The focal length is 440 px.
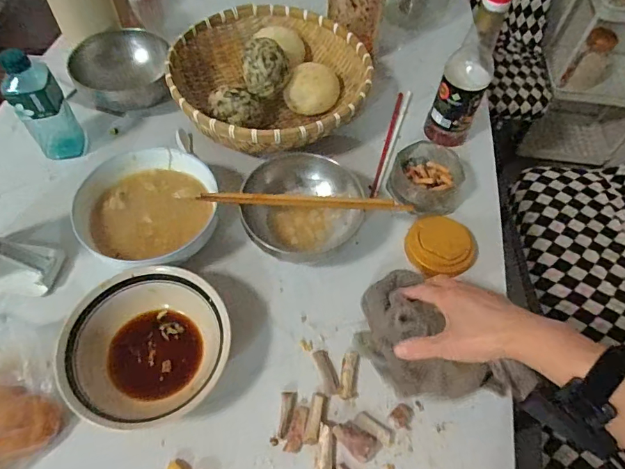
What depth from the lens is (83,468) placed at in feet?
1.43

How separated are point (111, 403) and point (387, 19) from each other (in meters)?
0.81

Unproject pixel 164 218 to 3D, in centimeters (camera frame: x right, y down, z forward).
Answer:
(-19.0, -2.0, 56.9)

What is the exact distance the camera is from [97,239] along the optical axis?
552mm

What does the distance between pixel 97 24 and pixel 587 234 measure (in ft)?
3.40

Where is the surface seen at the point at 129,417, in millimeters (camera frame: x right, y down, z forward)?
(-181, 181, 437)

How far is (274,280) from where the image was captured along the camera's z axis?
566 mm

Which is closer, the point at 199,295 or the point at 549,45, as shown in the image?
the point at 199,295

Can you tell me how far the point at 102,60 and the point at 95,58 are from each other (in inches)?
0.40

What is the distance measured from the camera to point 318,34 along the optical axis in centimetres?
75.4

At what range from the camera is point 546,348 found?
1.173ft

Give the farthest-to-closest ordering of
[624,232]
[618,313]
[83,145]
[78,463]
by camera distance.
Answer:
1. [624,232]
2. [618,313]
3. [83,145]
4. [78,463]

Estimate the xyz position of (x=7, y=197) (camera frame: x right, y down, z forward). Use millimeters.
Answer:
(-425, -52, 615)

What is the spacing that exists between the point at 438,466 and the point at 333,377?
0.14 metres

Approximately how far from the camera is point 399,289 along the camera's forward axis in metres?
0.51

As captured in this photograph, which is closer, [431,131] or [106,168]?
[106,168]

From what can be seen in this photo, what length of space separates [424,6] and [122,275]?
0.75 meters

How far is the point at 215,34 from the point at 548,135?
1.54m

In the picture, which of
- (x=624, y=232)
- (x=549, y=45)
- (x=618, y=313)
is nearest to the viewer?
(x=618, y=313)

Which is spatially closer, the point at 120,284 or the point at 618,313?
the point at 120,284

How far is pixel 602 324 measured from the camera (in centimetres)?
85.0

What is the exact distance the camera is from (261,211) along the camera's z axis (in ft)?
1.95

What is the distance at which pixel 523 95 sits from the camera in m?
1.25
